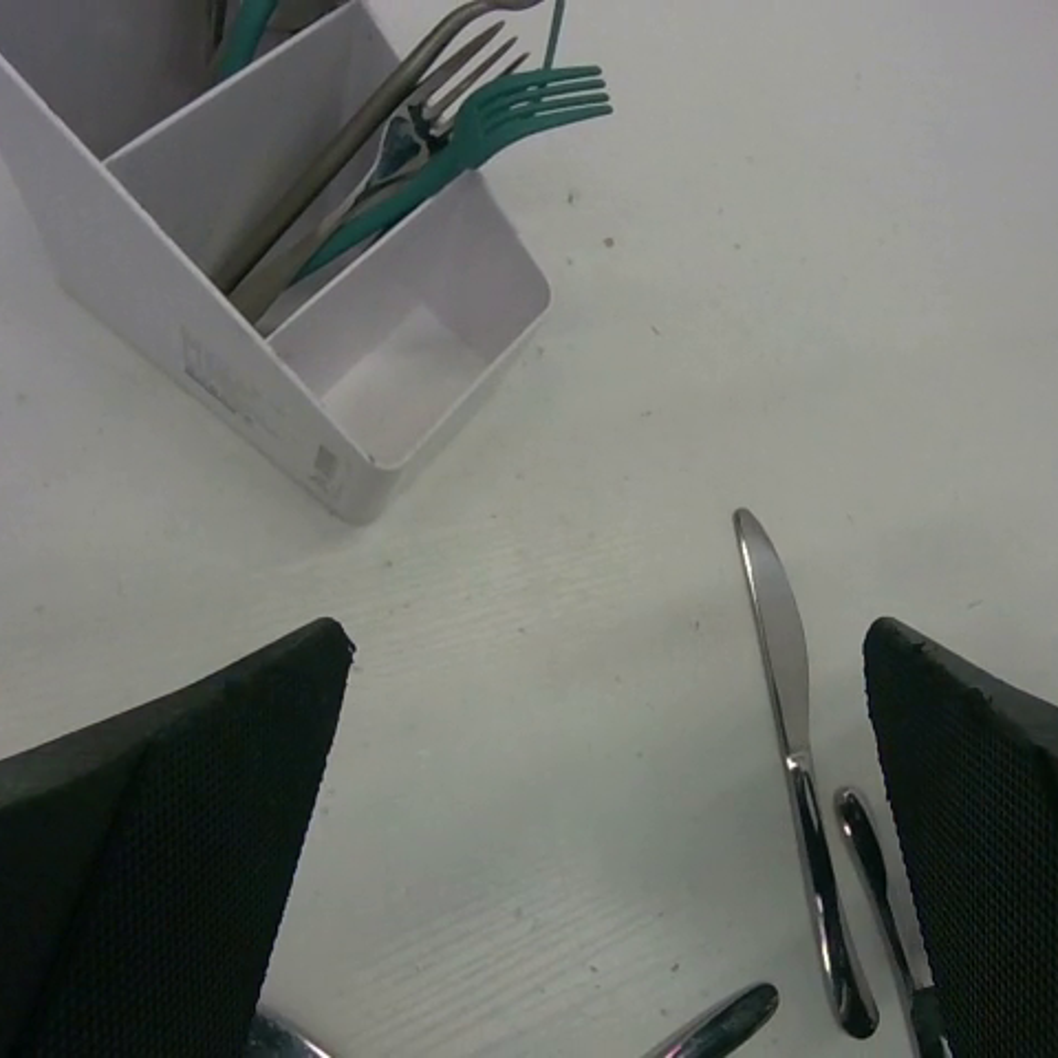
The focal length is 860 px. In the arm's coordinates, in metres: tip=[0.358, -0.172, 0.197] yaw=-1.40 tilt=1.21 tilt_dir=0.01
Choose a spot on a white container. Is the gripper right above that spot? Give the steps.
White container: at (139, 170)
Where the gripper would land: (415, 761)
Gap right in the picture ≈ -0.100 m
Gap up in the picture ≈ 0.136 m
Picture right, in the arm's axes = (cos(yaw), sin(yaw)) = (cos(-1.40), sin(-1.40)) = (0.170, -0.985)
Picture up, in the arm's axes = (-sin(yaw), cos(yaw)) = (0.985, 0.170)
Move = gap right * picture right + gap up * picture up = -0.100 * (0.170, -0.985) + 0.136 * (0.985, 0.170) = (0.117, 0.122) m
New position = tip + move = (0.358, -0.172) + (0.117, 0.122) = (0.475, -0.050) m
Distance to move = sqrt(0.117^2 + 0.122^2) = 0.169 m
Lined up (within 0.02 m)? 0.169 >= 0.02, so no
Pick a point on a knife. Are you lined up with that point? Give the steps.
Knife: at (772, 600)
Where the gripper would land: (415, 761)
Gap right in the picture ≈ 0.151 m
Gap up in the picture ≈ 0.074 m
Picture right, in the arm's axes = (cos(yaw), sin(yaw)) = (cos(-1.40), sin(-1.40)) = (0.170, -0.985)
Picture up, in the arm's axes = (-sin(yaw), cos(yaw)) = (0.985, 0.170)
Move = gap right * picture right + gap up * picture up = 0.151 * (0.170, -0.985) + 0.074 * (0.985, 0.170) = (0.099, -0.136) m
New position = tip + move = (0.358, -0.172) + (0.099, -0.136) = (0.457, -0.308) m
Distance to move = sqrt(0.099^2 + (-0.136)^2) = 0.168 m
Lined up (within 0.02 m)? 0.168 >= 0.02, so no
